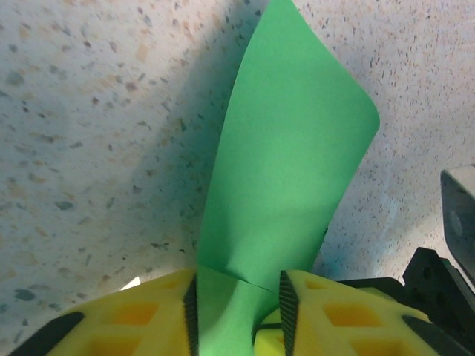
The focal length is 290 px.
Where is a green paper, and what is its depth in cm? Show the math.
Location: (302, 122)
Opposite edges: (240, 278), (326, 50)
Span in pixels = √((326 - 240)² + (278 - 50)²) = 244 px
Physical span ≈ 10.7 cm
Distance from the camera = focal length × physical span / span in pixels = 290 × 10.7 / 244 = 12.7 cm
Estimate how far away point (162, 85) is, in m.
0.096
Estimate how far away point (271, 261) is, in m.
0.133
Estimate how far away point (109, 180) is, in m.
0.090
